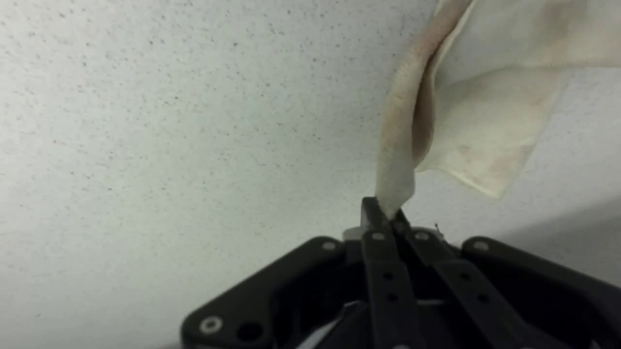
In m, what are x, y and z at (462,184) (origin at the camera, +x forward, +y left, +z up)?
(0.351, -0.149, -0.010)

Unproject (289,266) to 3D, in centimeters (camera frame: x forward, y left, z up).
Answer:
(10.9, 0.7, -2.8)

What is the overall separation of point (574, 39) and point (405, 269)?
23.2 cm

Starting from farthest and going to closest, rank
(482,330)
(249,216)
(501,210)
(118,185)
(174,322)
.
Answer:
1. (174,322)
2. (501,210)
3. (249,216)
4. (118,185)
5. (482,330)

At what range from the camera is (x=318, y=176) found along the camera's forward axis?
0.316 m

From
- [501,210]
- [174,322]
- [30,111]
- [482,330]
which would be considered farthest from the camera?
[174,322]

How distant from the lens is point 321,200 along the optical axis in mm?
342

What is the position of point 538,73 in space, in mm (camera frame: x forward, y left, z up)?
(261, -166, 74)

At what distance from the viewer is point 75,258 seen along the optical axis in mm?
351

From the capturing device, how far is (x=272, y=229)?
0.362 m

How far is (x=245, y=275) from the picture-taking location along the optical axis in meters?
0.418

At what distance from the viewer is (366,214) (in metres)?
0.152

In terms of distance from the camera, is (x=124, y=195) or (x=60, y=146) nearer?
(x=60, y=146)

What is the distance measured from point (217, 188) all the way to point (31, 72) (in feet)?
0.486

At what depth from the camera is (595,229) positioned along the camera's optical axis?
437mm

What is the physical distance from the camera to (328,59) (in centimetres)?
24.0

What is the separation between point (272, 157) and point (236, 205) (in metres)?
0.068

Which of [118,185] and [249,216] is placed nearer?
[118,185]

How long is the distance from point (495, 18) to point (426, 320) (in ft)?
0.693

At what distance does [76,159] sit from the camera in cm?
27.0

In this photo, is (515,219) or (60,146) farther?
(515,219)

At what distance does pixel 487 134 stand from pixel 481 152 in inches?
0.74

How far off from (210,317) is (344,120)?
0.689 feet
